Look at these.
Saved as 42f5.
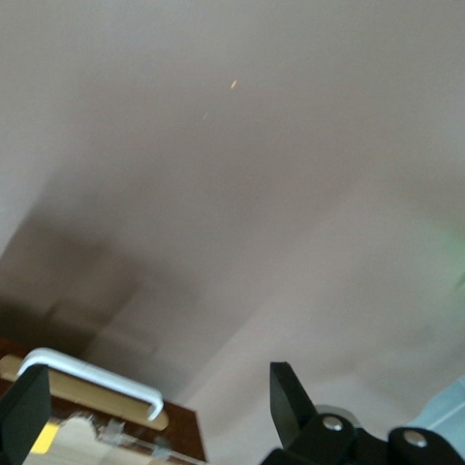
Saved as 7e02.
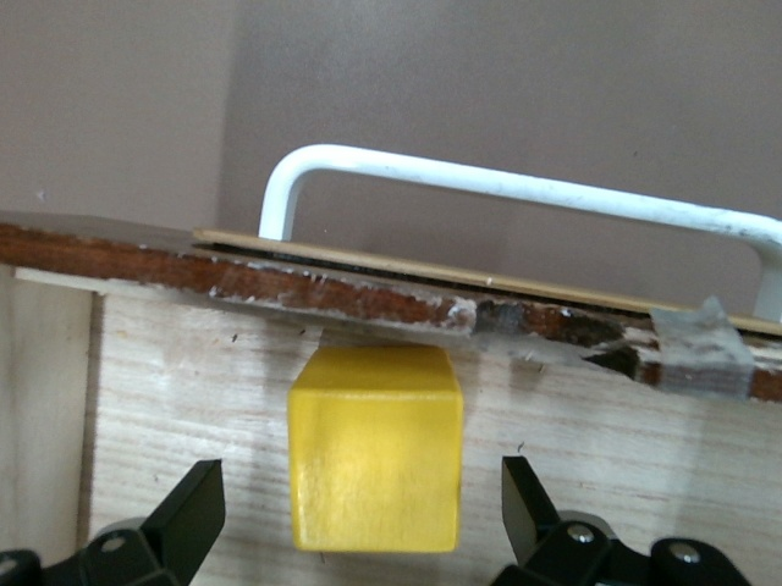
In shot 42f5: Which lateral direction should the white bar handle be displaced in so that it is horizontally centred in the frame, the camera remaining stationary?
right
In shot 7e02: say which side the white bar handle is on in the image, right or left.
right
